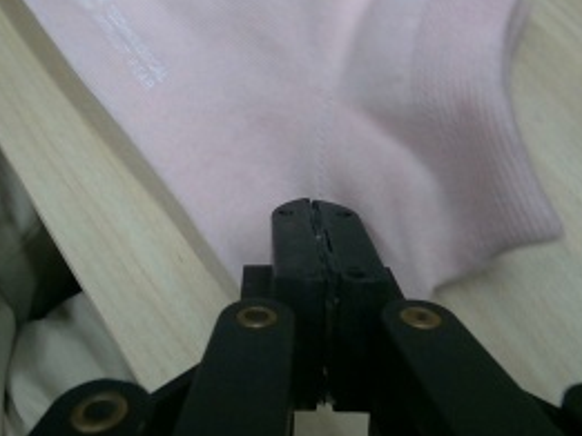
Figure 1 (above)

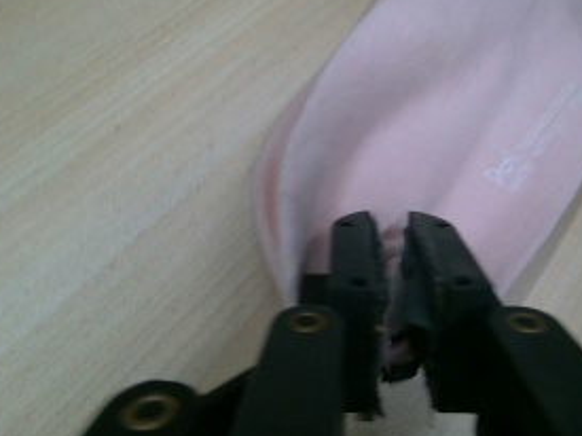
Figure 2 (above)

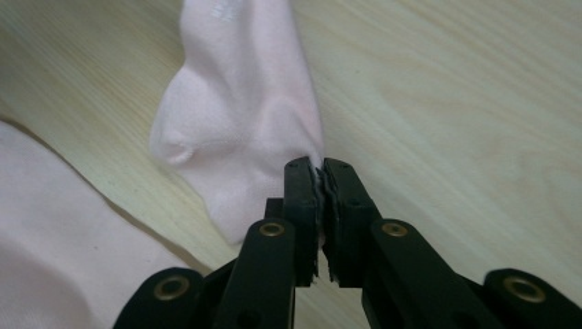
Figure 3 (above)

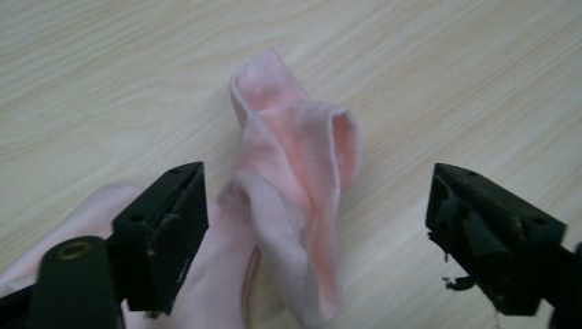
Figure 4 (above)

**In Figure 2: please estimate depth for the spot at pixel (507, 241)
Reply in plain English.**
The range from the camera to the spot at pixel (507, 241) is 10.9 centimetres.

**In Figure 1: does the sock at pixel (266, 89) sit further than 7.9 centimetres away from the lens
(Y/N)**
Y.

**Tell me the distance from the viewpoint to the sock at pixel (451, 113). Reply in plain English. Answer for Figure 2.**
The sock at pixel (451, 113) lies at roughly 12.0 centimetres from the camera.

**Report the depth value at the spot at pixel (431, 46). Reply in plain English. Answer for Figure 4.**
The camera is separated from the spot at pixel (431, 46) by 18.5 centimetres.

